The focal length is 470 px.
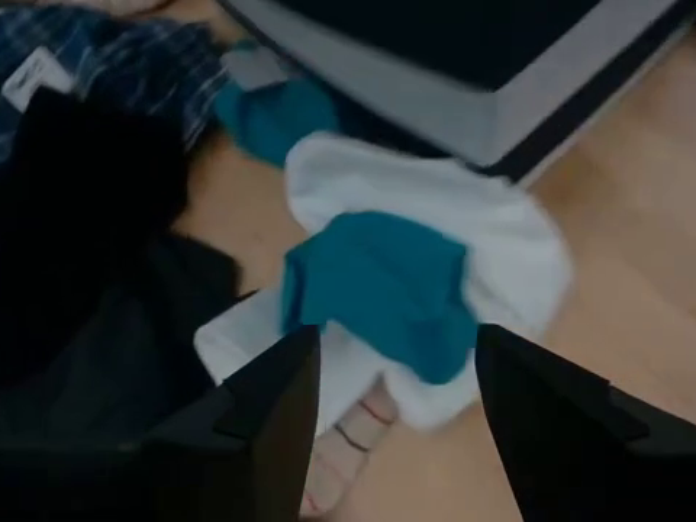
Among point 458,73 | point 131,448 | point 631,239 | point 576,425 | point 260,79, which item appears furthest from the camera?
point 260,79

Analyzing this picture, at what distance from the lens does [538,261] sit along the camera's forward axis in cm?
25.2

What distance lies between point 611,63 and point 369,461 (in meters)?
0.252

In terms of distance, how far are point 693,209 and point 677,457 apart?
299 mm

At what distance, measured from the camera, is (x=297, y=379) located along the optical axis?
79 mm

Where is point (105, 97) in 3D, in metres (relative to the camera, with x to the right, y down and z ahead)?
(-0.184, -0.124, 0.356)

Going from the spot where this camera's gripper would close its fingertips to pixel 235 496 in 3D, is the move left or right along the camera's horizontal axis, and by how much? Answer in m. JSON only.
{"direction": "left", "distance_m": 0.025}

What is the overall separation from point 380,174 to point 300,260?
7.8 cm

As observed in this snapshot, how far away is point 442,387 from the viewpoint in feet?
0.773

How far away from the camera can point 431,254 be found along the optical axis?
0.773 ft

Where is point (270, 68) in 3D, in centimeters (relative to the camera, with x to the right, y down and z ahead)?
(-6.2, -15.4, 37.6)

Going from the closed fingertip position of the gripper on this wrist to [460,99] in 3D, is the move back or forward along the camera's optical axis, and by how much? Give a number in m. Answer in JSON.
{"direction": "forward", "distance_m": 0.068}

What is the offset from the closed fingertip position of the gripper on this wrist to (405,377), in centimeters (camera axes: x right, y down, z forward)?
(1.8, 4.1, 13.2)

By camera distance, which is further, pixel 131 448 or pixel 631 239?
pixel 631 239

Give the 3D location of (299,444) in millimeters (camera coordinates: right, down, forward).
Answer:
(-9, 32, 83)

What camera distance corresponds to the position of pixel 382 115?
0.252m

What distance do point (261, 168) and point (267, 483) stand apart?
32.4 centimetres

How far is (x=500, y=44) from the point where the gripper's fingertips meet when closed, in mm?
117

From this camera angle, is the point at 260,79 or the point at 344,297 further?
the point at 260,79

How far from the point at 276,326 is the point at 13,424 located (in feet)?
0.498

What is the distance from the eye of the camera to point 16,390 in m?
0.264

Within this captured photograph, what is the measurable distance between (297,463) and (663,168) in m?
0.314

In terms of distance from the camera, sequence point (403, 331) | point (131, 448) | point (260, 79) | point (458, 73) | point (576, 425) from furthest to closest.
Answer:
point (260, 79), point (403, 331), point (458, 73), point (576, 425), point (131, 448)

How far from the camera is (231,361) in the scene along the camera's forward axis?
264mm

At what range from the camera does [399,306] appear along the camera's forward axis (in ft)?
0.737

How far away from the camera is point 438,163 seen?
0.773ft
